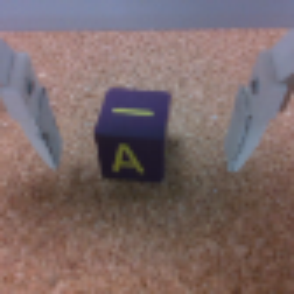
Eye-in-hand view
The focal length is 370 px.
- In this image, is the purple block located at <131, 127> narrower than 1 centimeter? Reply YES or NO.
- NO
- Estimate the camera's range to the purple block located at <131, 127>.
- 17.6 centimeters
